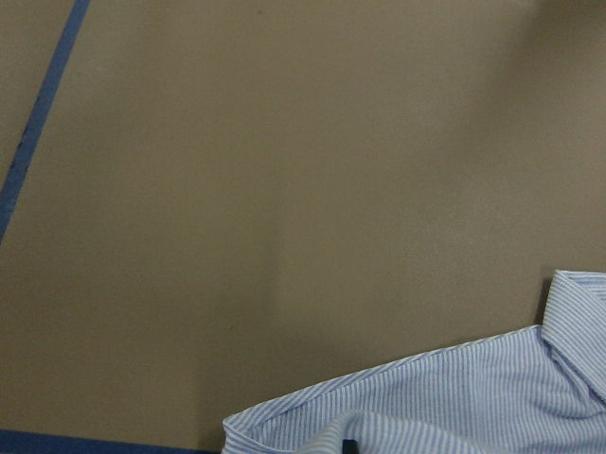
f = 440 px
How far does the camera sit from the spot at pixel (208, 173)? Approximately 26.3 cm.
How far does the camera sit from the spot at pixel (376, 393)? Approximately 22.8 cm.
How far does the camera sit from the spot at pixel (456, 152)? Approximately 28.7 cm.
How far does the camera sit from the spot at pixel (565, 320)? Approximately 25.1 cm.
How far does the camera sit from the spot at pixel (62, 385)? Approximately 21.4 cm.
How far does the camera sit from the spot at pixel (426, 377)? Approximately 23.4 cm.
